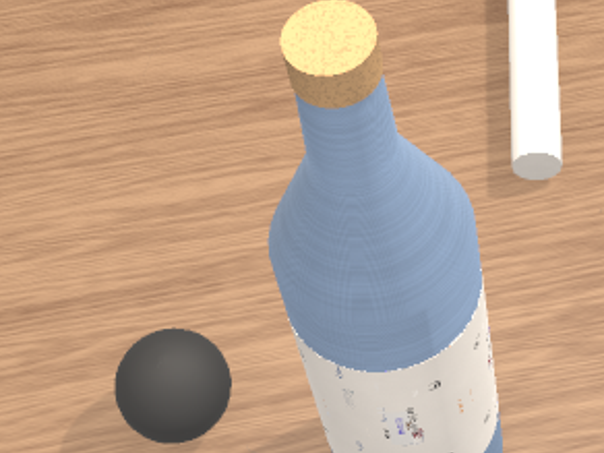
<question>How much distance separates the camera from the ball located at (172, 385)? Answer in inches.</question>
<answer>30.1</answer>
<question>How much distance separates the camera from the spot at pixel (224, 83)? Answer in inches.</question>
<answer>35.9</answer>
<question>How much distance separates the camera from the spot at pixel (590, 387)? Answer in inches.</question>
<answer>30.9</answer>
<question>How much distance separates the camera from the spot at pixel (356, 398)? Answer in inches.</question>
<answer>26.0</answer>
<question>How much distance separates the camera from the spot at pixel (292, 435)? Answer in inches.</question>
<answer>31.4</answer>
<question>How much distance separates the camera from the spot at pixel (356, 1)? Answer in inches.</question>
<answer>36.6</answer>
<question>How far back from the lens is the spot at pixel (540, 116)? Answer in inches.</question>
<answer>33.1</answer>
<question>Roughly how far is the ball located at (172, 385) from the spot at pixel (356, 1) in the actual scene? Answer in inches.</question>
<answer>10.5</answer>
